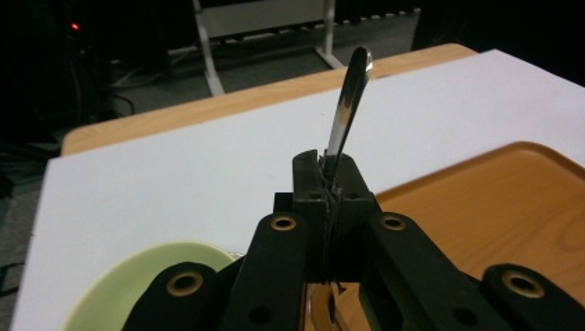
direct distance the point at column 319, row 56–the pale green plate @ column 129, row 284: 6.3 feet
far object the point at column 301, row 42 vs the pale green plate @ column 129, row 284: the point at column 301, row 42
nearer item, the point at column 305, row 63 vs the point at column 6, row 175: the point at column 6, row 175
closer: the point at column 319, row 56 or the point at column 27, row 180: the point at column 27, row 180
